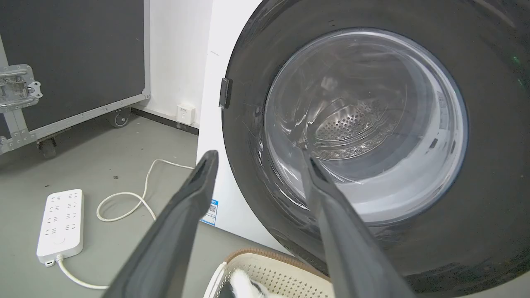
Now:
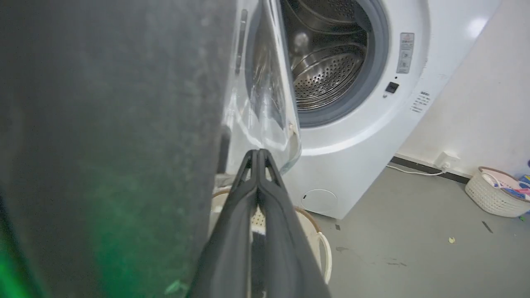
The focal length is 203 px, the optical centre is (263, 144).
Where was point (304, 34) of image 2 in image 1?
[332, 79]
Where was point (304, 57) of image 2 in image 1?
[332, 101]
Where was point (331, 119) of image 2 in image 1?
[366, 175]
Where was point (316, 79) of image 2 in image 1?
[345, 122]
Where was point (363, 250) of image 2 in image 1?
out of view
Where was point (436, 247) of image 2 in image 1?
out of view
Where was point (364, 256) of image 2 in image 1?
out of view
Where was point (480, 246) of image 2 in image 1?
out of view
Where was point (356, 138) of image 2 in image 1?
[396, 197]
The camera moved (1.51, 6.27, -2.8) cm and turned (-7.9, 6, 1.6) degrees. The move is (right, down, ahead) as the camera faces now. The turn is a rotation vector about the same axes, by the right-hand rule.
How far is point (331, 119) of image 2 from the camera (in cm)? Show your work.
Same point in image 1: (366, 175)
Lens distortion: small
With the camera's turn undone = (366, 175) rotated by (7.9, -6, -1.6) degrees = (340, 144)
Parallax in y = 144 - 119 = 25 px
Pixels from centre = 144 - 144 = 0 px
Depth = (focal length × move down - pixels from centre × move ahead) / parallax = (203 × 6.27 - 0 × (-2.8)) / 25 = (1272.81 - 0) / 25 = 1272.81 / 25 = 50.9 cm
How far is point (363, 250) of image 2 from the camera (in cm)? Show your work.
Same point in image 1: out of view, so can't triangulate
Depth ≈ 65.4 cm
